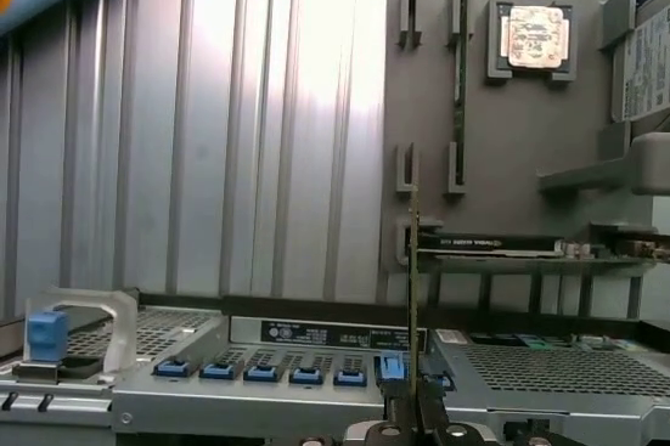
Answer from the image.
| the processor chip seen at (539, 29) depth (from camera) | 13 inches |
